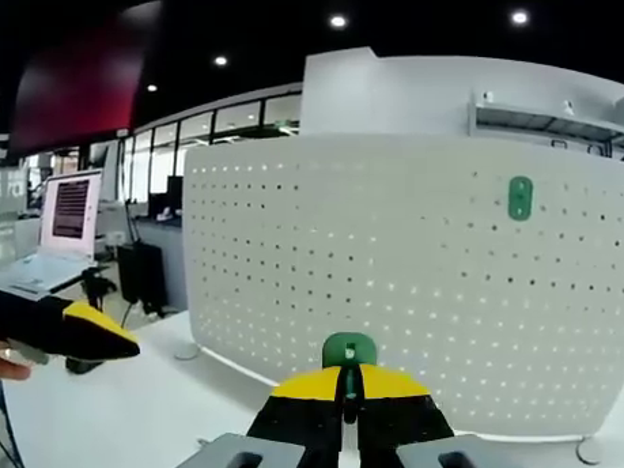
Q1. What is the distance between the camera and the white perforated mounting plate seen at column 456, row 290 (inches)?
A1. 10.7

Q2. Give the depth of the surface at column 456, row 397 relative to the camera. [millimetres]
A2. 279

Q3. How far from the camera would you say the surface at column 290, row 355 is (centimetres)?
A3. 39.1

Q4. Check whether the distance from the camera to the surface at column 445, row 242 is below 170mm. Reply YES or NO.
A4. NO.

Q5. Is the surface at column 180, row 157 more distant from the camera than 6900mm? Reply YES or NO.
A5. NO.

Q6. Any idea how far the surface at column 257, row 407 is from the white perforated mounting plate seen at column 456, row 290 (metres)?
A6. 0.317

